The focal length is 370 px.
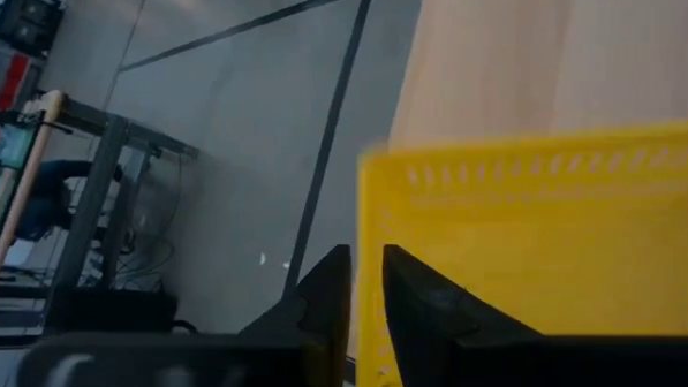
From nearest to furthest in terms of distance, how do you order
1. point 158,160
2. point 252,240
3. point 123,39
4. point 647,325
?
point 647,325 → point 252,240 → point 158,160 → point 123,39

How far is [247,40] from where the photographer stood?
96.01 inches

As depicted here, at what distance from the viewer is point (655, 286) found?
0.560 ft

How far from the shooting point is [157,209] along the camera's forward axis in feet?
8.396

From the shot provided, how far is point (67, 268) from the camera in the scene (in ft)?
6.524

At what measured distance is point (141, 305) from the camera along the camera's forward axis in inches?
80.01

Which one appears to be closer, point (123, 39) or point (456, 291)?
point (456, 291)

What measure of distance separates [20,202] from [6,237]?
0.577 ft

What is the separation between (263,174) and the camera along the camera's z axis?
1946 mm

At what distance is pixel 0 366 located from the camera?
2.541 m

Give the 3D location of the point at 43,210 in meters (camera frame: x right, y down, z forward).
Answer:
(-1.719, 0.096, 2.081)

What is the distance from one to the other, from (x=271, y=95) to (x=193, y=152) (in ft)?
2.466

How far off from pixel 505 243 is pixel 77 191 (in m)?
2.673

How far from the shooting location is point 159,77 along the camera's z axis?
3176 millimetres

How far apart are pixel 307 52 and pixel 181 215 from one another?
1268mm

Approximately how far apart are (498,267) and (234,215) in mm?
1919

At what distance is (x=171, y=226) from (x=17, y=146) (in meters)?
0.876

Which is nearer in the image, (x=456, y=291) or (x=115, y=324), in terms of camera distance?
(x=456, y=291)

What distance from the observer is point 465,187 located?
0.651 feet

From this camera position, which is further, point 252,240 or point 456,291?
point 252,240

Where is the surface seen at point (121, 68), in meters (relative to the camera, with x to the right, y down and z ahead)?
(-2.182, -1.225, 3.609)

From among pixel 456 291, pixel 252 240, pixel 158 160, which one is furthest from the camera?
pixel 158 160

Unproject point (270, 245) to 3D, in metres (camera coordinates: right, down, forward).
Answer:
(-0.350, 0.249, 1.760)
